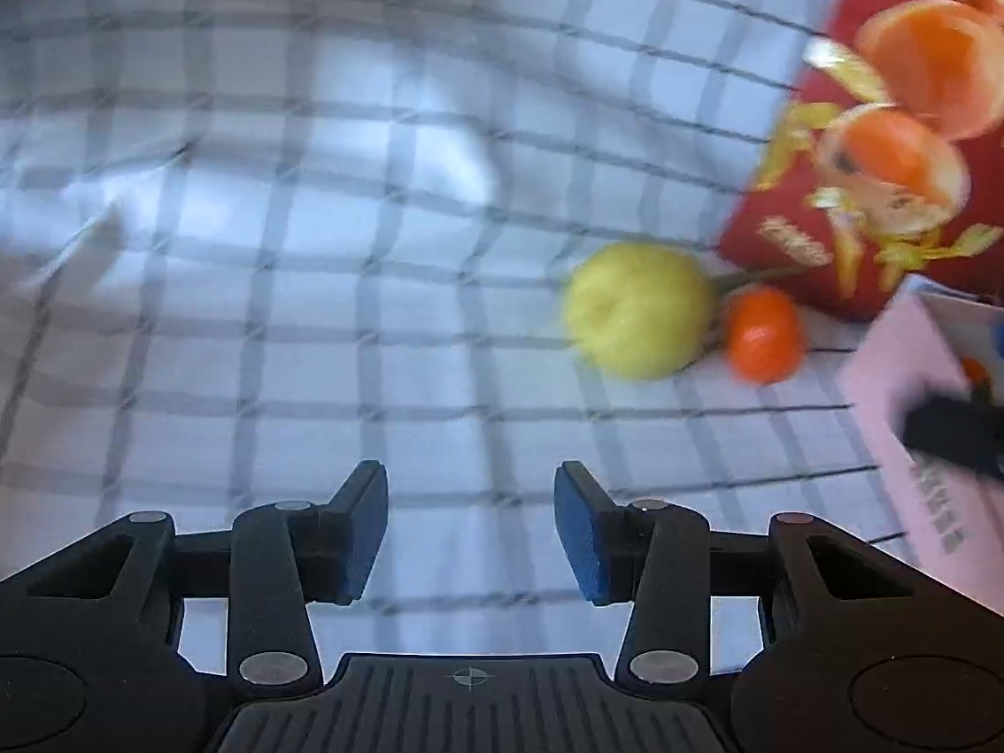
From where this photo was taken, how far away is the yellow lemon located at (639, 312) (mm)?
roughly 254 mm
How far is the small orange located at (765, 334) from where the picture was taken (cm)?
roughly 27.8 cm
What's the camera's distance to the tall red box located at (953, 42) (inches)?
roughly 9.3 in
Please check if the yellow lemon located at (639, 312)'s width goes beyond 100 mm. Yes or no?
no
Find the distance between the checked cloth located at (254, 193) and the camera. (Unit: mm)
roughly 265 mm
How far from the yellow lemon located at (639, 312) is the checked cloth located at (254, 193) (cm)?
roughly 16.5 cm
